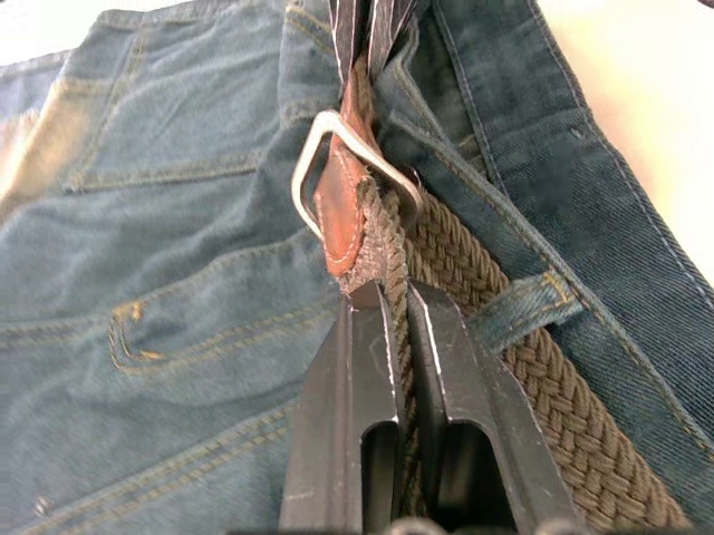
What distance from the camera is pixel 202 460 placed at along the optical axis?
158mm

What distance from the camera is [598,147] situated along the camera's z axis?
0.16m

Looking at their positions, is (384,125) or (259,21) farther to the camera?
(259,21)

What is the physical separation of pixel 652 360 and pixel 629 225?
4.5 cm

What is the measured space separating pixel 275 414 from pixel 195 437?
0.111ft

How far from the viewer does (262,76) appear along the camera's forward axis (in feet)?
0.85

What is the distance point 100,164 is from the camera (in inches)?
10.46

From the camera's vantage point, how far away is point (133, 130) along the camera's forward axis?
274 mm

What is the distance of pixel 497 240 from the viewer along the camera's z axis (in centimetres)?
14.1

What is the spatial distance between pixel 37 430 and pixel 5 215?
153 millimetres

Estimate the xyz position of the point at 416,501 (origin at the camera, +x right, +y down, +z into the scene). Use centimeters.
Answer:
(0.9, 3.6, 6.6)

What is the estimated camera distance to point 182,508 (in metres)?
0.15

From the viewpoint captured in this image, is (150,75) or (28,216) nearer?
(28,216)

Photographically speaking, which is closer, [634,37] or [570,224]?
[570,224]

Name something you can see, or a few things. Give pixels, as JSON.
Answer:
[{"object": "silver buckle", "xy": [318, 168]}]

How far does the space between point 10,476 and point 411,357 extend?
201mm

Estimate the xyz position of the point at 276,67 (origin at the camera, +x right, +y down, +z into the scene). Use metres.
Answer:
(-0.048, -0.117, 0.259)

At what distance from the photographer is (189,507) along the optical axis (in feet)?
0.50
